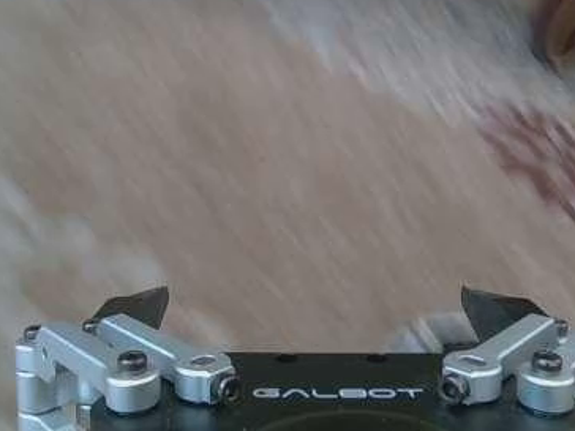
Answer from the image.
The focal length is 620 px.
pixel <302, 344> further than 230mm from cam
A) Yes
B) No
A
So how far is pixel <566, 245> from the carpet at <103, 123>?
A) 385mm
B) 555mm
A
Work out whether the carpet at <103, 123> or pixel <217, 46> is the more distant one.
A) the carpet at <103, 123>
B) pixel <217, 46>
B
How far back from pixel <495, 262> is pixel <469, 103> along the optical axis?
A) 191mm
B) 89mm
C) 61mm
D) 131mm
A
